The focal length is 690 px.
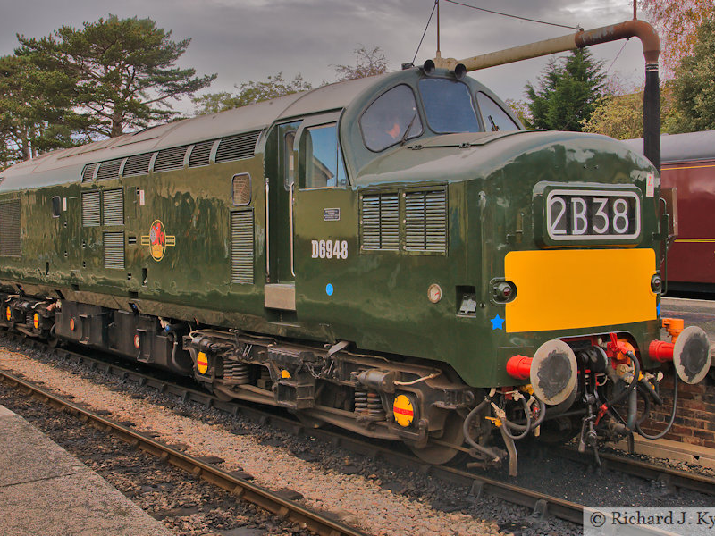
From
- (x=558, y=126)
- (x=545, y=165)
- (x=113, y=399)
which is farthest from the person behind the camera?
(x=558, y=126)

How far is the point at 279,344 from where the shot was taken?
729cm

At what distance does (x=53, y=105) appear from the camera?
30.5 metres

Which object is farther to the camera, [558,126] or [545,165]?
[558,126]

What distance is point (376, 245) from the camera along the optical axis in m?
5.90

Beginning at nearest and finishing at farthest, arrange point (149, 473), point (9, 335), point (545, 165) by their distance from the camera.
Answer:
1. point (545, 165)
2. point (149, 473)
3. point (9, 335)

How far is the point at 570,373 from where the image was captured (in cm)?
513

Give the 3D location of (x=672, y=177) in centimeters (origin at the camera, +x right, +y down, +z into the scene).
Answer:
(596, -172, 1324)

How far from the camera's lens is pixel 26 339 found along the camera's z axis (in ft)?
48.1

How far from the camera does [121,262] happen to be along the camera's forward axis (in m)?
9.90

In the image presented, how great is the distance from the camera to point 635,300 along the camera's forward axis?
595 cm

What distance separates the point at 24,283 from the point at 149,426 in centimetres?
664

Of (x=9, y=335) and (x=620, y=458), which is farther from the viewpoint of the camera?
(x=9, y=335)

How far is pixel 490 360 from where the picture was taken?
5.12 metres

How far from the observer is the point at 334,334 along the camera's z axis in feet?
21.0

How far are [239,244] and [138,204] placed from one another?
266 cm

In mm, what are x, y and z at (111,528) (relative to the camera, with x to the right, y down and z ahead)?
(-1713, 1813, 4776)

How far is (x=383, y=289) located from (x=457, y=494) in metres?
1.82

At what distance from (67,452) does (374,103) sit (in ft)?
14.2

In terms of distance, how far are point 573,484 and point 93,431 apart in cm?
535

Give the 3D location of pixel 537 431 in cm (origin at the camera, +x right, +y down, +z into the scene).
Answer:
(144, 130, 556)

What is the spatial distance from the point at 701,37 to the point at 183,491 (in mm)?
22046

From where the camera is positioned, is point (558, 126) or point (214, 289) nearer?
point (214, 289)
